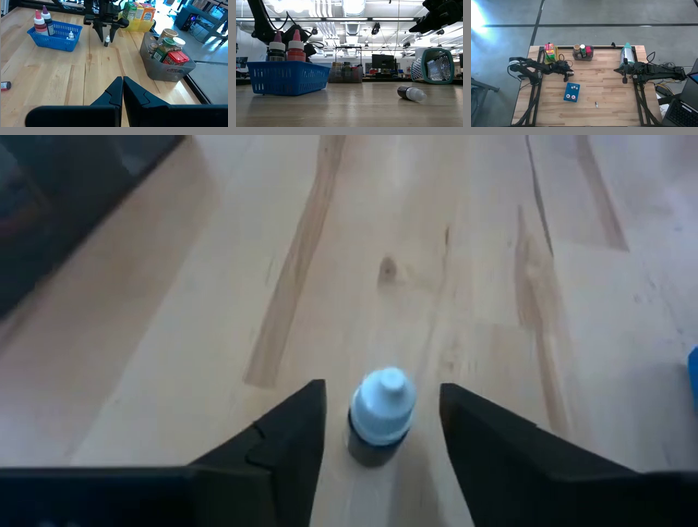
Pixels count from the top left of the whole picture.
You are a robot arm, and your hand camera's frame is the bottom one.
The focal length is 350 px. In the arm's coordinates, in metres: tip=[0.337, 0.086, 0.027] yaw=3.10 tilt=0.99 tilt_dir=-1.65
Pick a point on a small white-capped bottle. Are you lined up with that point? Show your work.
Small white-capped bottle: pixel (380, 415)
Spot straight below the gripper: (385, 396)
Error right in the picture ≈ -0.003 m
Error up in the picture ≈ -0.008 m
Picture right, in the arm's axes = (cos(yaw), sin(yaw)) = (cos(3.10), sin(3.10)) = (-0.999, 0.042)
Picture up, in the arm's axes = (-sin(yaw), cos(yaw)) = (-0.042, -0.999)
Move = error right × picture right + error up × picture up = -0.003 × (-0.999, 0.042) + (-0.008) × (-0.042, -0.999) = (0.003, 0.008) m
New position = tip + move = (0.337, 0.086) + (0.003, 0.008) = (0.340, 0.094) m
Distance to move = √(0.003² + 0.008²) = 0.009 m
Lined up (within 0.02 m)? 0.009 < 0.02, so yes
